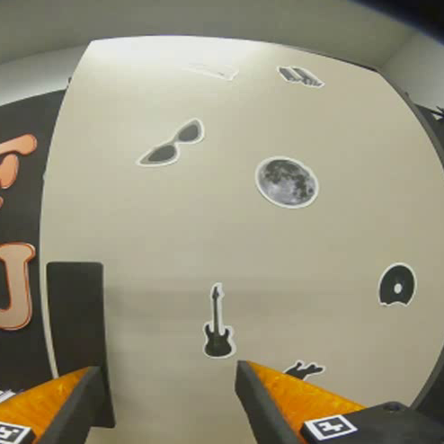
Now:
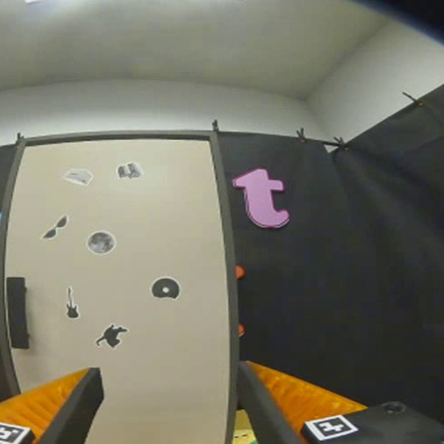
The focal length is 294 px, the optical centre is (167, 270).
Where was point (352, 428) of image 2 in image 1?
on the gripper
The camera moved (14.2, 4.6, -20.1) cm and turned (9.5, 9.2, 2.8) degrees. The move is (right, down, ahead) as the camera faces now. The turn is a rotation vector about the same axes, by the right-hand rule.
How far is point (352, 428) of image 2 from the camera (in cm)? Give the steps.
In image 1: it moves with the camera, so can't triangulate
Estimated depth ≈ 6.8 cm
